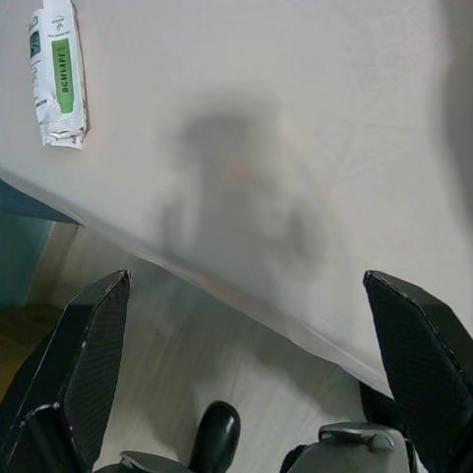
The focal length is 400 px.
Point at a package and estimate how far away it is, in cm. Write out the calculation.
Pixel: (54, 44)
Opposite edges: (33, 76), (83, 72)
Apparent span = sqrt((83 - 33)^2 + (76 - 72)^2) = 50 px
Physical span ≈ 4.4 cm
Distance from the camera = focal length * physical span / apparent span = 400 * 4.4 / 50 = 35.2 cm
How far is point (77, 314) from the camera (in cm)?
8.2
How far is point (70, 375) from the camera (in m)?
0.069
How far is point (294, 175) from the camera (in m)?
0.245
